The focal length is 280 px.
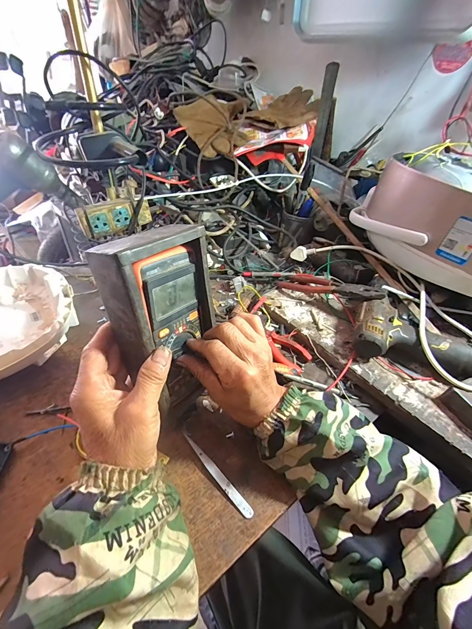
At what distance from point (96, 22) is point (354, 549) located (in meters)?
2.12

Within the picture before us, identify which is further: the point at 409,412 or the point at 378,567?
the point at 409,412

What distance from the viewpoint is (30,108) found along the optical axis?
433 mm

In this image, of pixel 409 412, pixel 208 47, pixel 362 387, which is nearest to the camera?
pixel 409 412

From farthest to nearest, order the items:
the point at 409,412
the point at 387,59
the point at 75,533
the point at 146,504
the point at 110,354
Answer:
1. the point at 387,59
2. the point at 409,412
3. the point at 110,354
4. the point at 146,504
5. the point at 75,533

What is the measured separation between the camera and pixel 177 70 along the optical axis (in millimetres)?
885

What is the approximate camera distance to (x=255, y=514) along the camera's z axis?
314 mm

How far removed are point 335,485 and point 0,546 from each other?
340 mm

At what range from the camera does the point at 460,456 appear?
365mm

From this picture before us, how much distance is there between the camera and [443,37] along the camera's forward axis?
0.63m

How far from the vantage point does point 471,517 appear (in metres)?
0.27

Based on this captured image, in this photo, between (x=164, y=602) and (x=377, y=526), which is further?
(x=377, y=526)

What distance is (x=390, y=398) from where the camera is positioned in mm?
412

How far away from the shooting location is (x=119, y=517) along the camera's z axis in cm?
20.5

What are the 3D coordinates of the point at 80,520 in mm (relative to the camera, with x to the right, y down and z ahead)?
(-108, 143, 196)

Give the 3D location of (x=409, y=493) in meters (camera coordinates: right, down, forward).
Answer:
(0.190, 0.196, 0.310)

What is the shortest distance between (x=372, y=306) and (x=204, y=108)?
771 millimetres

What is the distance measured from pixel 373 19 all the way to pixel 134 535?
1.13 meters

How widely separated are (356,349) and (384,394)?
7.8 centimetres

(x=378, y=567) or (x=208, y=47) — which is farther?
(x=208, y=47)

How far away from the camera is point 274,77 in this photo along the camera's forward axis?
1010 millimetres

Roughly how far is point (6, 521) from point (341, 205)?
82.1cm

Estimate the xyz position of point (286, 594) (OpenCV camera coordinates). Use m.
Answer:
(0.082, 0.457, 0.460)
